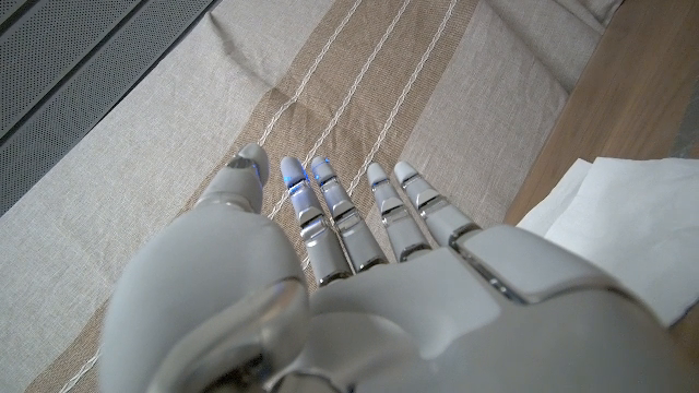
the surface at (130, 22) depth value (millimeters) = 1042
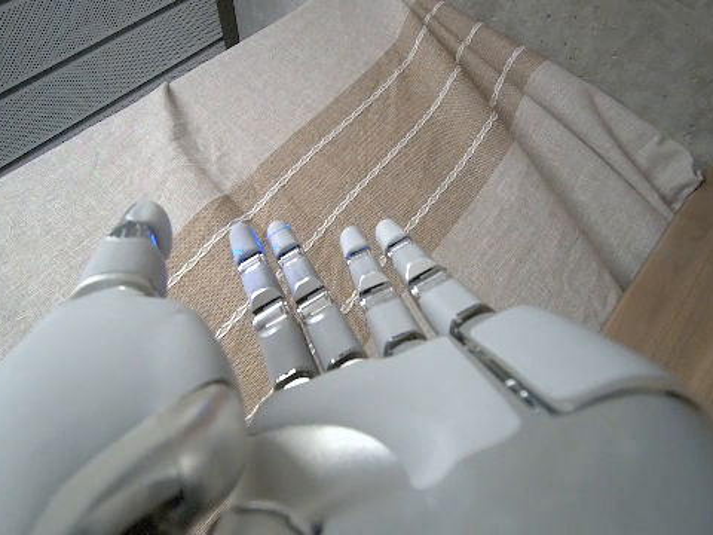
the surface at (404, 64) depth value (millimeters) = 728
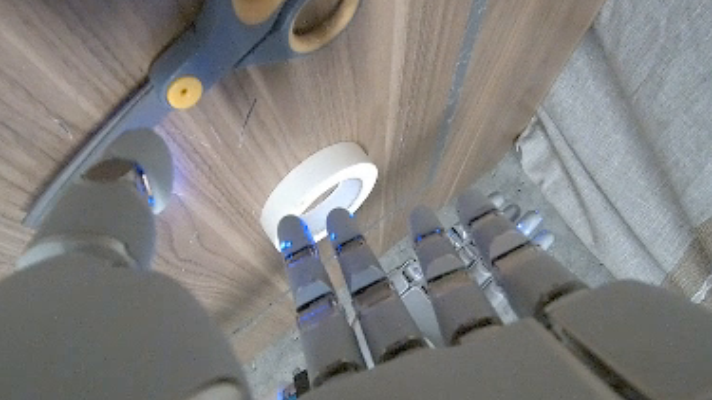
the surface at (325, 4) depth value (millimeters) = 228
